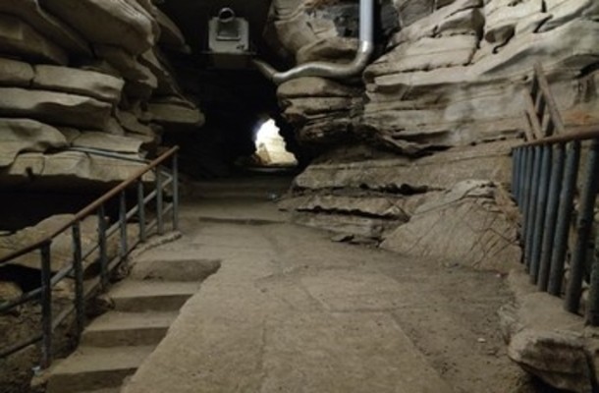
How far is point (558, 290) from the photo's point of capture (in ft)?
8.21

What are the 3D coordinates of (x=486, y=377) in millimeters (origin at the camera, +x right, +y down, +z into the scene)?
(958, 928, 2125)

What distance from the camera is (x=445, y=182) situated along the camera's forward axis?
5.45 metres

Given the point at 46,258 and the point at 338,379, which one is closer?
the point at 338,379

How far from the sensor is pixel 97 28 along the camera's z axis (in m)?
5.46

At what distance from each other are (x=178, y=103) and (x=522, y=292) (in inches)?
311

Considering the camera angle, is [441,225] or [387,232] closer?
[441,225]

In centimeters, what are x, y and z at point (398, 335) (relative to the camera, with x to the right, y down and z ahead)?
(62, 88, 262)

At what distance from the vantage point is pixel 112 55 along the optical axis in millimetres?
5945

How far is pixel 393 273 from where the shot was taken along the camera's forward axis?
4152mm

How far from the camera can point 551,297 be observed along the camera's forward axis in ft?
8.15

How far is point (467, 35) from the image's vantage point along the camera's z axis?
5.96 m

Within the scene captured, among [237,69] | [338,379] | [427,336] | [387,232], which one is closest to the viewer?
[338,379]

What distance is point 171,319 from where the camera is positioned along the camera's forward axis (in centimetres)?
358

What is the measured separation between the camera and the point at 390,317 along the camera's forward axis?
2918mm

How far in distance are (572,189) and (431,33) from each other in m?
4.67

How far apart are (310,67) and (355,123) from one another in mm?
1583

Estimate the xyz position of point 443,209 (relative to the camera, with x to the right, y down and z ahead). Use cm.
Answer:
(167, 15, 481)

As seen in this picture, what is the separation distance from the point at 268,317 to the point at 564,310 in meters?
1.80

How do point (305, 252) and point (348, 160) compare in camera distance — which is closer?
point (305, 252)

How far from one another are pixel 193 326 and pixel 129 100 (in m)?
5.61

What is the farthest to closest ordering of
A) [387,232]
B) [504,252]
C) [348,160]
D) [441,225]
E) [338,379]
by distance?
[348,160] → [387,232] → [441,225] → [504,252] → [338,379]

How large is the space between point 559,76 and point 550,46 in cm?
35
